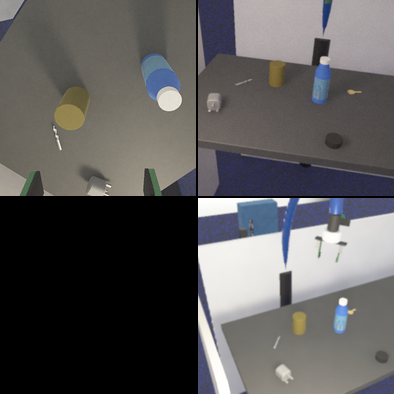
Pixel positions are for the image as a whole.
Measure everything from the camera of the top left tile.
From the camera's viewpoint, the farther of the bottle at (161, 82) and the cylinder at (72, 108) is the cylinder.
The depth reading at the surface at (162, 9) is 14.1 inches.
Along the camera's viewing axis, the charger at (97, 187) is 20.2 inches out.
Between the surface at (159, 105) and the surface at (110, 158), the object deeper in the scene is the surface at (110, 158).
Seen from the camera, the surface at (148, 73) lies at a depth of 12.8 inches.
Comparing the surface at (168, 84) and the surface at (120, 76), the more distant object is the surface at (120, 76).
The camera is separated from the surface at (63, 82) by 17.2 inches.
